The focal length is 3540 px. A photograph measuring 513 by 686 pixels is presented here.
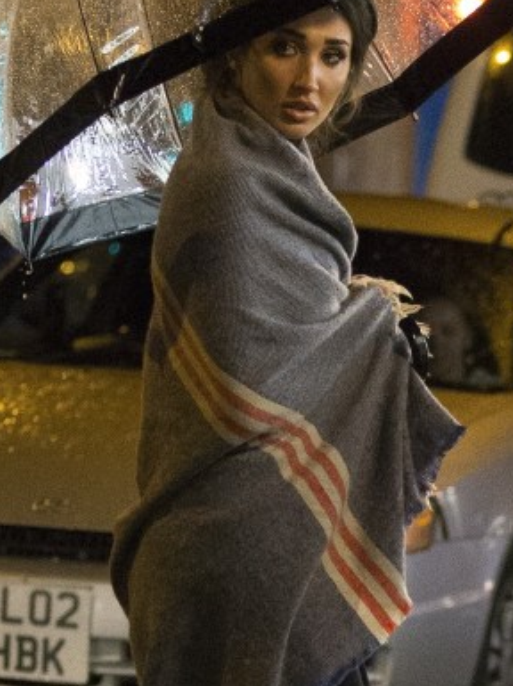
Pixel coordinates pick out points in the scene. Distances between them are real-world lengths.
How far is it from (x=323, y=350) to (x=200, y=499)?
265mm

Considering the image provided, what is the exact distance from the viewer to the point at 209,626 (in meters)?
4.85

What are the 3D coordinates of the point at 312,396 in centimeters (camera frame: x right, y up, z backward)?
(8, -7, -483)

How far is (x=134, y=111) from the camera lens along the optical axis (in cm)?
525

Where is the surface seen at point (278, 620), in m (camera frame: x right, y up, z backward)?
(0.03, -0.38, -4.84)

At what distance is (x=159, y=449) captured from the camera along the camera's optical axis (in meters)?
4.88

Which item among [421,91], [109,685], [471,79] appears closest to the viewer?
[421,91]

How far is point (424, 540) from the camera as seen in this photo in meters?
8.38

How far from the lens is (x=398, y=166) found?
125ft

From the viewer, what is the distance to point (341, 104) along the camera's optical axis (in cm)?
516

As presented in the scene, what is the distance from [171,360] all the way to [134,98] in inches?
18.8

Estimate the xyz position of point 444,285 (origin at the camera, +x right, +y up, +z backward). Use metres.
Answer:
(0.50, 0.15, -9.48)

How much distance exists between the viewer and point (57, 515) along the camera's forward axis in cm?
823

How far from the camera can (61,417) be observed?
8593 mm

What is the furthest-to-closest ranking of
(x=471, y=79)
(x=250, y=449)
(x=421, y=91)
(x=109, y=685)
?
1. (x=471, y=79)
2. (x=109, y=685)
3. (x=421, y=91)
4. (x=250, y=449)

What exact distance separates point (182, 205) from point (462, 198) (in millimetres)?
7851

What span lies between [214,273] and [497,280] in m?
4.80

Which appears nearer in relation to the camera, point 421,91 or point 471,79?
point 421,91

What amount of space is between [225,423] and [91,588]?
340 cm

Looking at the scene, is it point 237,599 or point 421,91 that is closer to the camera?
point 237,599

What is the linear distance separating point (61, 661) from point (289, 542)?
134 inches

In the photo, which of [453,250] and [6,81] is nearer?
[6,81]

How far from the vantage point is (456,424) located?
4998 mm
